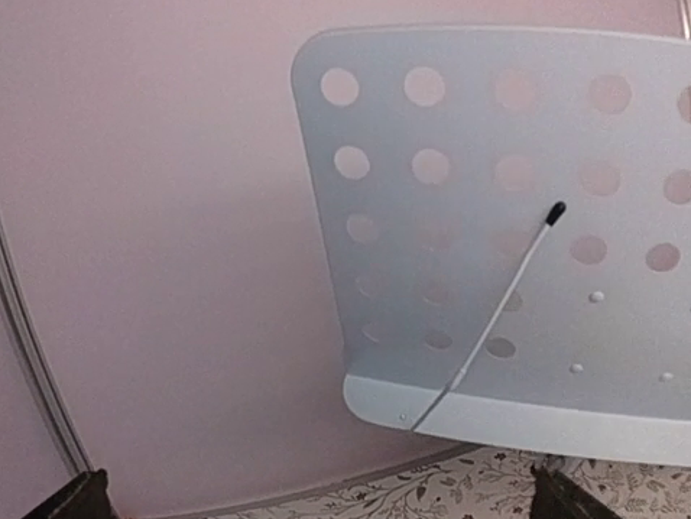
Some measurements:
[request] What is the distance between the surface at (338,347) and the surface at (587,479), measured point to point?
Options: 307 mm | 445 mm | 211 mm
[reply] 445 mm
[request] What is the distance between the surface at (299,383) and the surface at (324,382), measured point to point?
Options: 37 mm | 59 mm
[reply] 37 mm
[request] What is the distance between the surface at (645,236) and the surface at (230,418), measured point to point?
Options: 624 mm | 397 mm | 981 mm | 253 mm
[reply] 624 mm
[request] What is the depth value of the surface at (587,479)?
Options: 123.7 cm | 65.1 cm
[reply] 65.1 cm
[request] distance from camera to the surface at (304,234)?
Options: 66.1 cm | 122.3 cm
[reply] 66.1 cm
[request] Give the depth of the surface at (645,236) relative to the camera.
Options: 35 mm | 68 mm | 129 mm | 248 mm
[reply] 248 mm
